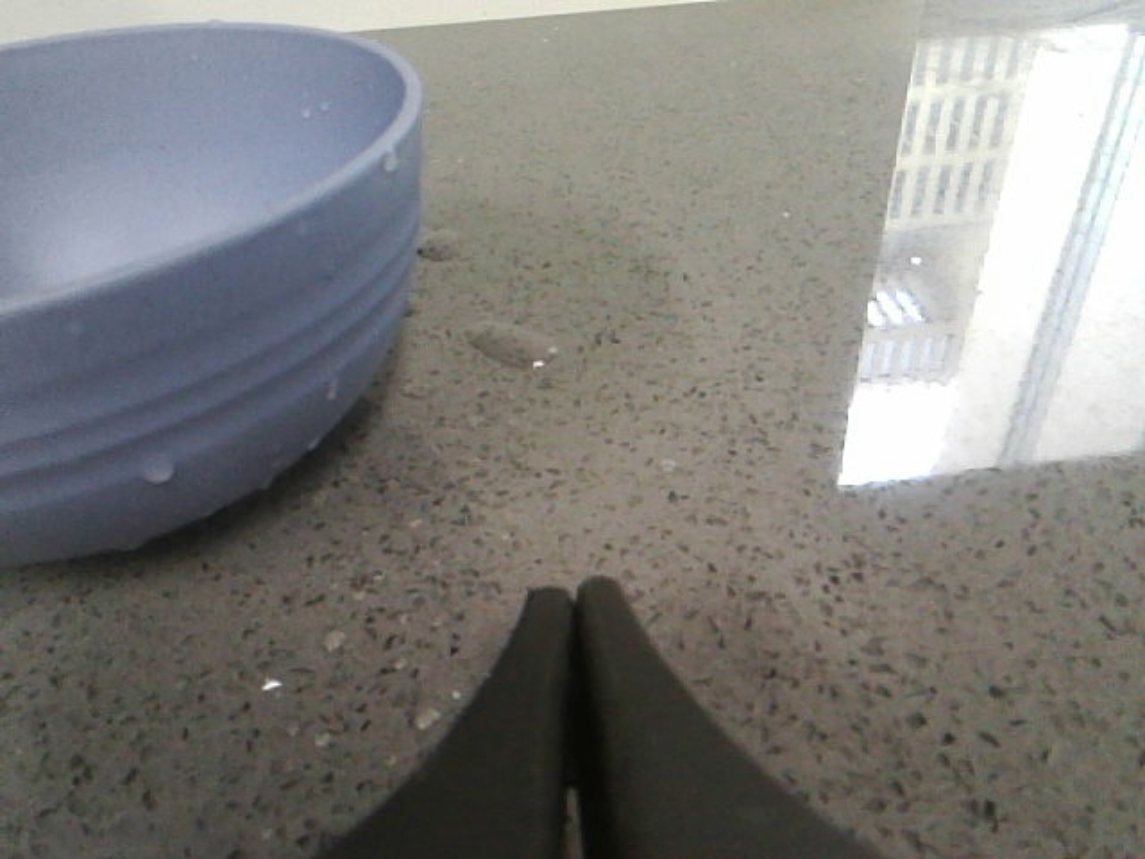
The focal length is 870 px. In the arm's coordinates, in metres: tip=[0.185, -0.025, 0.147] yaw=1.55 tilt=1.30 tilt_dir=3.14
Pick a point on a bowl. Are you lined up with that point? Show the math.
Bowl: at (212, 201)
Going straight down, the gripper lands at: (600, 777)
Gap right in the image: about -0.094 m
Gap up in the image: about 0.148 m
Image right, in the arm's axes = (cos(yaw), sin(yaw)) = (cos(1.55), sin(1.55)) = (0.021, 1.000)
Image up, in the arm's axes = (-sin(yaw), cos(yaw)) = (-1.000, 0.021)
Move = gap right * image right + gap up * image up = -0.094 * (0.021, 1.000) + 0.148 * (-1.000, 0.021) = (-0.150, -0.091) m
Target = tip + move = (0.185, -0.025) + (-0.150, -0.091) = (0.035, -0.116) m
Length of the move = sqrt((-0.150)^2 + (-0.091)^2) = 0.175 m
Lined up (within 0.02 m)? 0.175 >= 0.02, so no
